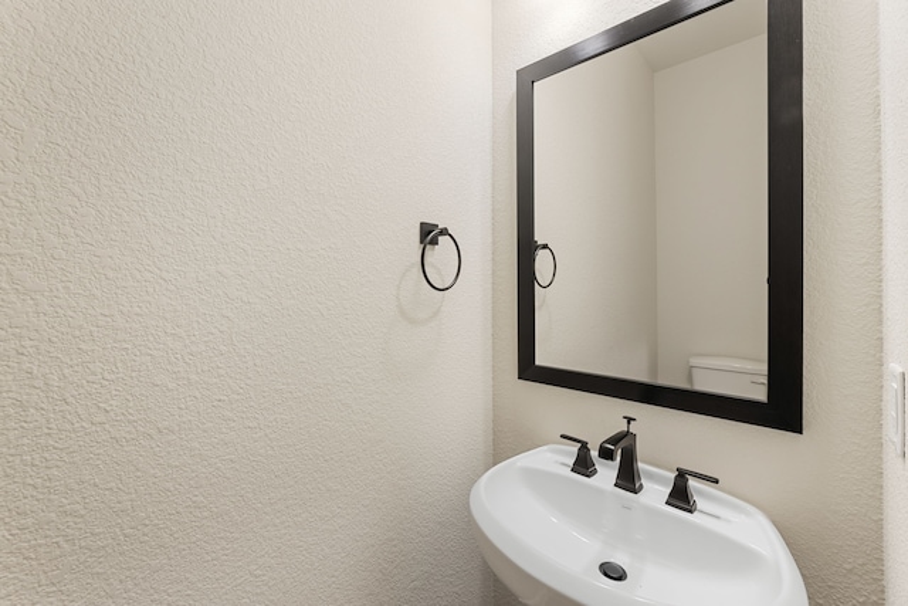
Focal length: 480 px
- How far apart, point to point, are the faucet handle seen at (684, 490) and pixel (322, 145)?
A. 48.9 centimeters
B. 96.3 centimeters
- B
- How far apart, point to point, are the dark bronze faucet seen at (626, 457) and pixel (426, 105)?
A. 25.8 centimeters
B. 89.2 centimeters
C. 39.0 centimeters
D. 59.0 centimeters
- B
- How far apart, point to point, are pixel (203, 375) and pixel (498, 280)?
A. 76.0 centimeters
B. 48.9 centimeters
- A
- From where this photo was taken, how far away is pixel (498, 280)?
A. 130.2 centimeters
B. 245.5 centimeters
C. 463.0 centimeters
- A
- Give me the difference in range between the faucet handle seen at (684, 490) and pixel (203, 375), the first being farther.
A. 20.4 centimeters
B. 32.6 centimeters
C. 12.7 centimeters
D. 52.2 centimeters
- C
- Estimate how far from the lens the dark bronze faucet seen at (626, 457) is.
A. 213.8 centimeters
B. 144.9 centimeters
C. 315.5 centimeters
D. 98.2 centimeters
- D
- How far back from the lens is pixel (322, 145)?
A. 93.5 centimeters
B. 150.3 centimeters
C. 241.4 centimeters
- A
